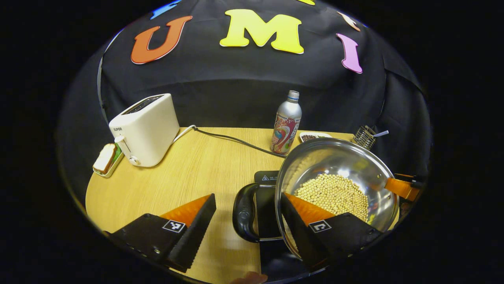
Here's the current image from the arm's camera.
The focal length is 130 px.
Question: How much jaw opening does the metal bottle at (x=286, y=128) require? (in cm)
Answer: 5.9 cm

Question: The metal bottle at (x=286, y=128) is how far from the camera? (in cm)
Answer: 28.6 cm

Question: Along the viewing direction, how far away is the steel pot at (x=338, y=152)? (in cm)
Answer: 22.1 cm

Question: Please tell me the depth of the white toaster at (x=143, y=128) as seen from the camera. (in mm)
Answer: 206 mm

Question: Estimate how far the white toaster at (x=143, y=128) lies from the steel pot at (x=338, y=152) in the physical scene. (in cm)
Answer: 43.5 cm

